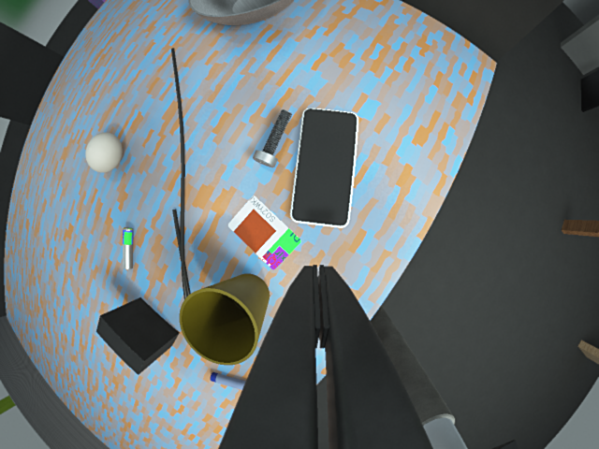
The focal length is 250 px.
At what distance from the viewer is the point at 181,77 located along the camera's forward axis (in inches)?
12.50

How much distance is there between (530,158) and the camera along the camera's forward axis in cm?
105.1

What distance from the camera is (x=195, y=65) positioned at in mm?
315

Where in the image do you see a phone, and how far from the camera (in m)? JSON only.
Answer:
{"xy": [325, 167], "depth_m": 0.296}

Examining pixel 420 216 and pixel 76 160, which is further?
pixel 76 160

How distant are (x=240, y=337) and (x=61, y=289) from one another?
494 mm

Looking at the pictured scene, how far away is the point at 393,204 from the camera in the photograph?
29.8cm

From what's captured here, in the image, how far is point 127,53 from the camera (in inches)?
12.87

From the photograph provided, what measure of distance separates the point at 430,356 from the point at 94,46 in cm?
195.2

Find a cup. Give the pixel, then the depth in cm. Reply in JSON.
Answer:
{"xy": [226, 319], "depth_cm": 27.9}

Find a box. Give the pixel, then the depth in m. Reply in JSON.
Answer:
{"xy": [137, 334], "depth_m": 0.264}

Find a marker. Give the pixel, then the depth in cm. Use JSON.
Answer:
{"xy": [227, 381], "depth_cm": 31.2}

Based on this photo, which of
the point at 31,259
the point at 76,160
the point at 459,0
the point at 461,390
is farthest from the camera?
the point at 461,390

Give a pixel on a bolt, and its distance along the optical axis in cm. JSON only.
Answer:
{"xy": [273, 140], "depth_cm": 28.8}

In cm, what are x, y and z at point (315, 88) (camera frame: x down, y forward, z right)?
(-18.7, 30.1, 2.3)

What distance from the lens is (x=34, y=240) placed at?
0.369 m

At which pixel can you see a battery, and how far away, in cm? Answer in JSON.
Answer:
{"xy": [127, 248], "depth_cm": 31.7}

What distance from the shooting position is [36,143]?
1.188ft

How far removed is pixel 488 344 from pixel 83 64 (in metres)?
2.241

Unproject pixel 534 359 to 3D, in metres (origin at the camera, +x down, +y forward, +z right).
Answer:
(1.067, 1.071, 1.857)

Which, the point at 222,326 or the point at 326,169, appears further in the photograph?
the point at 326,169

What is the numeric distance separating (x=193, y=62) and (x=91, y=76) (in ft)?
1.001

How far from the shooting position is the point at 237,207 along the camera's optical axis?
31.5cm
